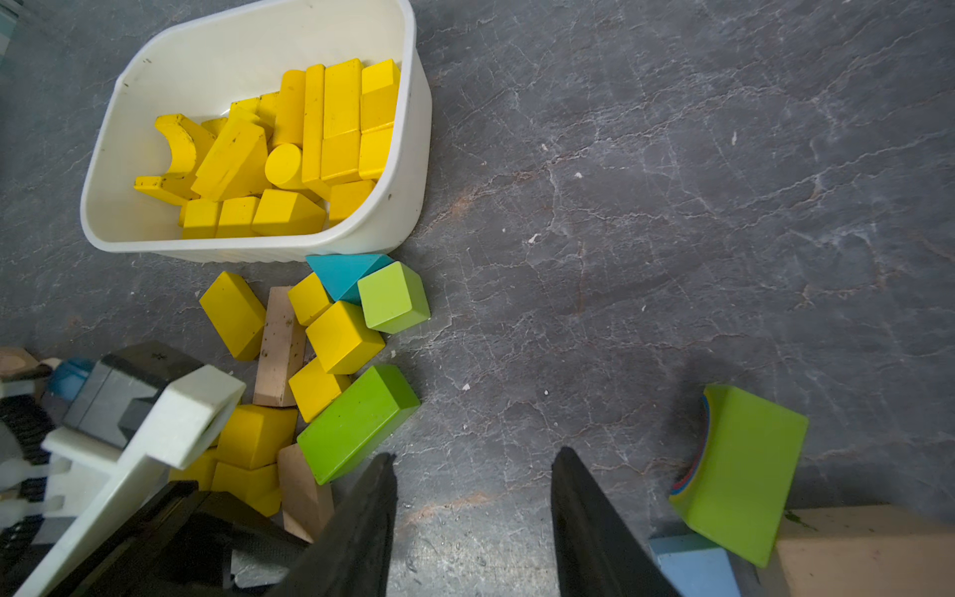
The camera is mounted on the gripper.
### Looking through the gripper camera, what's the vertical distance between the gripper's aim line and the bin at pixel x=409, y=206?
38mm up

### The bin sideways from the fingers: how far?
39mm to the left

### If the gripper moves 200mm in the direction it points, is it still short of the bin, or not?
no

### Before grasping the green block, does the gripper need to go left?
yes

